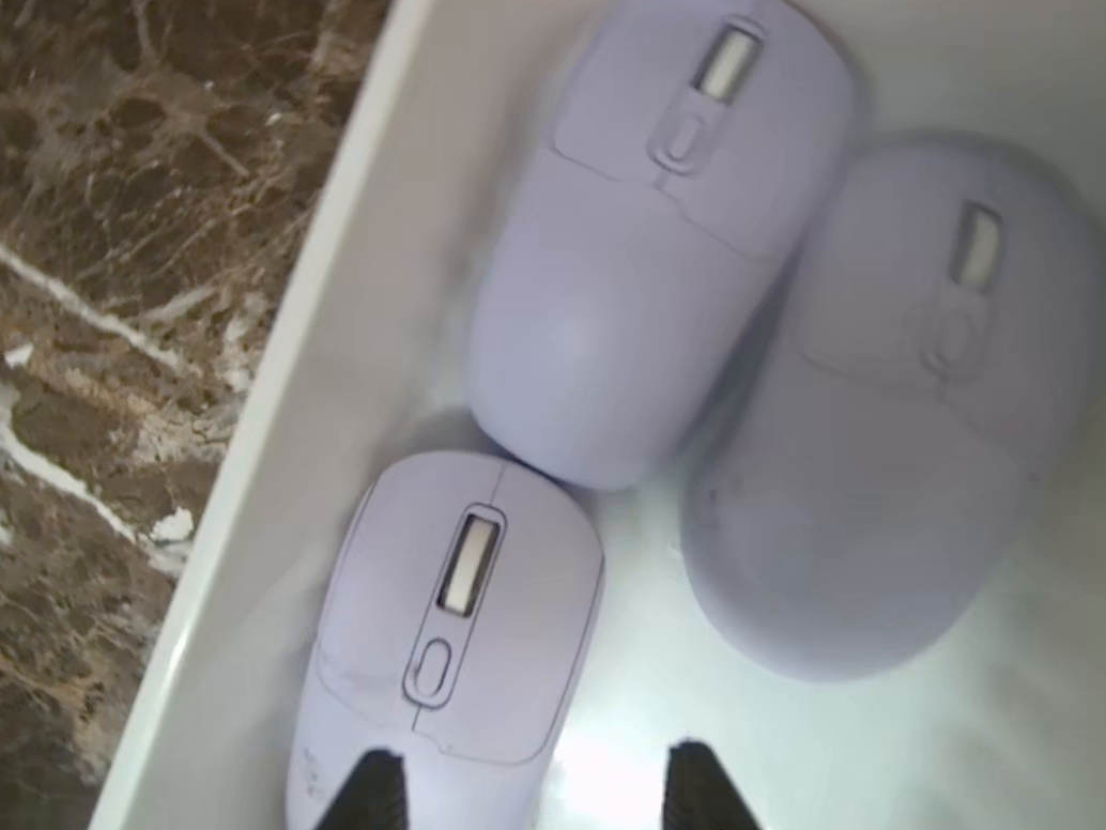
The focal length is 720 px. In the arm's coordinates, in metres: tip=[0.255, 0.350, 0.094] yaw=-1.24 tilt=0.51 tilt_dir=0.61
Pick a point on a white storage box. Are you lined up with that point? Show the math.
White storage box: at (1034, 809)
Spot straight below the gripper: (581, 636)
Offset right in the picture ≈ 0.091 m
Offset up in the picture ≈ -0.028 m
Picture right, in the arm's axes = (cos(yaw), sin(yaw)) = (cos(-1.24), sin(-1.24)) = (0.325, -0.946)
Picture up, in the arm's axes = (-sin(yaw), cos(yaw)) = (0.946, 0.325)
Move = offset right * picture right + offset up * picture up = 0.091 * (0.325, -0.946) + (-0.028) * (0.946, 0.325) = (0.003, -0.095) m
New position = tip + move = (0.255, 0.350) + (0.003, -0.095) = (0.258, 0.255) m
Length of the move = sqrt(0.003^2 + (-0.095)^2) = 0.095 m
Lined up (within 0.02 m)? 0.095 >= 0.02, so no
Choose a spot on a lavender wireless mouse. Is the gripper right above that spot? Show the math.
Lavender wireless mouse: at (678, 175)
Spot straight below the gripper: (581, 636)
Offset right in the picture ≈ 0.020 m
Offset up in the picture ≈ 0.088 m
Picture right, in the arm's axes = (cos(yaw), sin(yaw)) = (cos(-1.24), sin(-1.24)) = (0.325, -0.946)
Picture up, in the arm's axes = (-sin(yaw), cos(yaw)) = (0.946, 0.325)
Move = offset right * picture right + offset up * picture up = 0.020 * (0.325, -0.946) + 0.088 * (0.946, 0.325) = (0.090, 0.010) m
New position = tip + move = (0.255, 0.350) + (0.090, 0.010) = (0.345, 0.360) m
Length of the move = sqrt(0.090^2 + 0.010^2) = 0.091 m
Lined up (within 0.02 m)? 0.091 >= 0.02, so no
